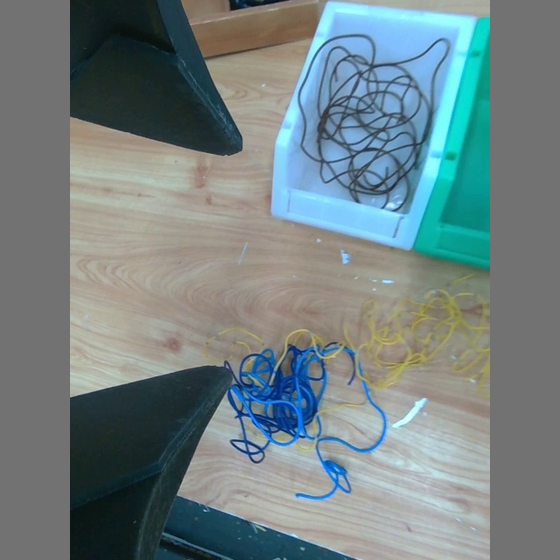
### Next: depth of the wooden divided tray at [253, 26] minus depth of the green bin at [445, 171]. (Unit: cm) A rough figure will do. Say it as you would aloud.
Eleven centimetres.

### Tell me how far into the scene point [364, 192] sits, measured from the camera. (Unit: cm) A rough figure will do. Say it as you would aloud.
Thirty-four centimetres.

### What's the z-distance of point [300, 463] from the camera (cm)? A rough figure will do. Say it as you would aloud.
Thirty-one centimetres.

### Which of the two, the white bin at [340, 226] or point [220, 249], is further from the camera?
Point [220, 249].

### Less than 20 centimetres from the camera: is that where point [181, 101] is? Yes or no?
Yes.

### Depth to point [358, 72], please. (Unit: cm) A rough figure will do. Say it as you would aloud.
Thirty-four centimetres.

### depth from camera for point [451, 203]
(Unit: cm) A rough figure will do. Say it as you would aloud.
Thirty-three centimetres.

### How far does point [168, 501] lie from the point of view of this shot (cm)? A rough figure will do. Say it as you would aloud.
Nine centimetres.

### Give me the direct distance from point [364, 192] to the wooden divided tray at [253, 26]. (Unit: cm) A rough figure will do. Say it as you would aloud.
Twenty-one centimetres.

